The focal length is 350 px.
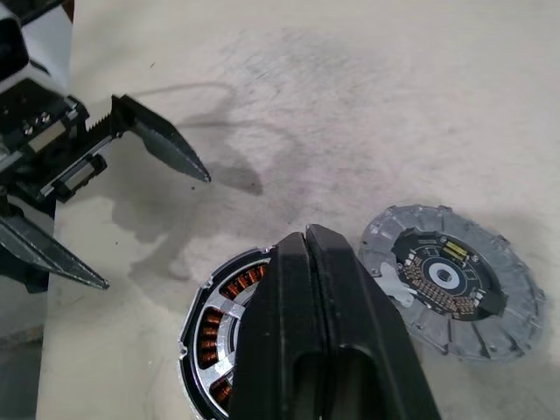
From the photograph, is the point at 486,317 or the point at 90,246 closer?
the point at 486,317

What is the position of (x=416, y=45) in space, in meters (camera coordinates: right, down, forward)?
(0.128, -0.150, 0.312)

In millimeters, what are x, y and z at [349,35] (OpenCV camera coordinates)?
(72, -173, 339)

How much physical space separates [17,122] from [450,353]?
23.2 cm

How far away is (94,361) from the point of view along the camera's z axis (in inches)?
7.35

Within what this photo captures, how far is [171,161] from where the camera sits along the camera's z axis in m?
0.227

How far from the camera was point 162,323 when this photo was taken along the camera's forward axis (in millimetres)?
195

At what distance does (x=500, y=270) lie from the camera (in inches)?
6.93

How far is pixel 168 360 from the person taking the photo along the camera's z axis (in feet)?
0.600

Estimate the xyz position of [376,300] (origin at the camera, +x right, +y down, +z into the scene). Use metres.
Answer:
(0.020, 0.018, 0.068)

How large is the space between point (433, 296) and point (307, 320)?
0.130m

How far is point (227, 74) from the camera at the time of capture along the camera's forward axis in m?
0.328

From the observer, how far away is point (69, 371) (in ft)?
0.607

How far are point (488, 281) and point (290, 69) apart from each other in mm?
242

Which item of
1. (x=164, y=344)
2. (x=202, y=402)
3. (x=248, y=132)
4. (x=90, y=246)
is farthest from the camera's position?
(x=248, y=132)

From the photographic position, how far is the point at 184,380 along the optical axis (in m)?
0.151

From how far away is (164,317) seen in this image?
19.7 cm

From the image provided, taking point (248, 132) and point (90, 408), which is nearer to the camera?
point (90, 408)

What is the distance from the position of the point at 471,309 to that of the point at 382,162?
0.117 m

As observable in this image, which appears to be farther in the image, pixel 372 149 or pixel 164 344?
pixel 372 149

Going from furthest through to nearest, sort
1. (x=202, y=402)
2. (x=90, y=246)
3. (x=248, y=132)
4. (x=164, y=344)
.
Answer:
1. (x=248, y=132)
2. (x=90, y=246)
3. (x=164, y=344)
4. (x=202, y=402)

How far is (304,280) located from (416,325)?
110mm

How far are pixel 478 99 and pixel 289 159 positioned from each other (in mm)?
154
